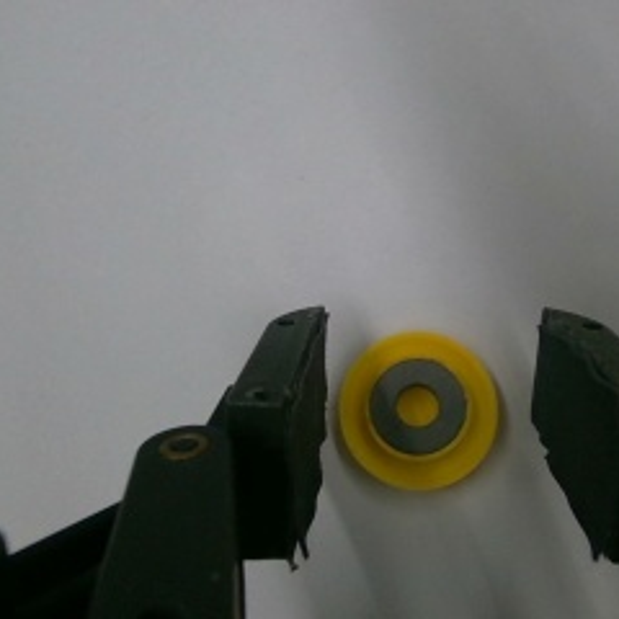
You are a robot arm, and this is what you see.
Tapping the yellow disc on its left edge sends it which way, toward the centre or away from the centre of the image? away from the centre
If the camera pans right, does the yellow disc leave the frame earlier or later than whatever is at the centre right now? later
